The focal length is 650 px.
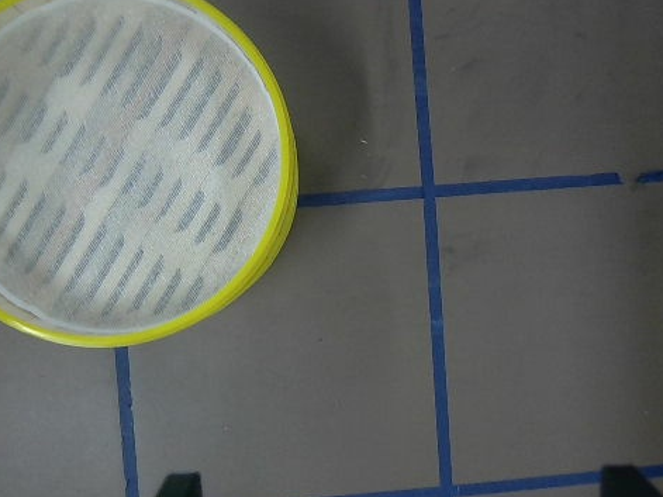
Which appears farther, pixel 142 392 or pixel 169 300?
pixel 142 392

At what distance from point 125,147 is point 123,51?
5.9cm

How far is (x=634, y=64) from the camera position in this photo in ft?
1.645

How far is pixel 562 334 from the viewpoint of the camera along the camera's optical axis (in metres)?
0.510

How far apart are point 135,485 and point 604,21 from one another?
51.2 centimetres

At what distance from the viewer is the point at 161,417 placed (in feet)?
1.661

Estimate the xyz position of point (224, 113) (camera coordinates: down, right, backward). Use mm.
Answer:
(-85, -67, -409)

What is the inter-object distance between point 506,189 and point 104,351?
33.3 centimetres

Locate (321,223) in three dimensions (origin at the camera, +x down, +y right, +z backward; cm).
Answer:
(-2.0, -0.8, -50.2)

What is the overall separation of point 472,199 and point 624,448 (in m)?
0.235

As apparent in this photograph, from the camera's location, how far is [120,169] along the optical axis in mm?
412

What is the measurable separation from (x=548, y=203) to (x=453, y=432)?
0.195 m

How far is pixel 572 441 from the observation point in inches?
20.26

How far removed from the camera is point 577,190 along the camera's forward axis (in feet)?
1.657

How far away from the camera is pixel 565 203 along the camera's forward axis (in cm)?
50.5

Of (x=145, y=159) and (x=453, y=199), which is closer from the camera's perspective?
(x=145, y=159)

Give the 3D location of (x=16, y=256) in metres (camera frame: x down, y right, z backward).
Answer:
(0.005, -0.196, -0.411)

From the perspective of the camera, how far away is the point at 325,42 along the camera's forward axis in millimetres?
495

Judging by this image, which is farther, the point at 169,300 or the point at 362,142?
the point at 362,142

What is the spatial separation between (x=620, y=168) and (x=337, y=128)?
0.739 feet

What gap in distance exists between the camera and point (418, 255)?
1.656 feet
